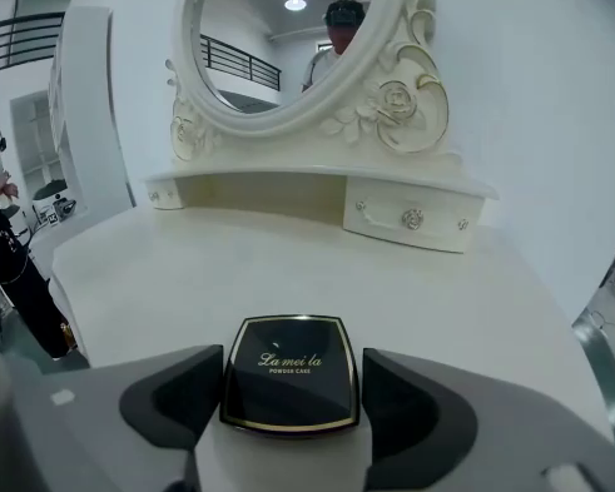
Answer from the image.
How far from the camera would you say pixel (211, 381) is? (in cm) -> It's 7.4cm away.
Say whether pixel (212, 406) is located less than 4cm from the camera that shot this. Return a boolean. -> false
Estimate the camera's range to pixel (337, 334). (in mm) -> Roughly 100mm.
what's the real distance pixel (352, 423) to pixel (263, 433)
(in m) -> About 0.043m, straight-line.
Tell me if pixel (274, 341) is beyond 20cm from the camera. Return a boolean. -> false
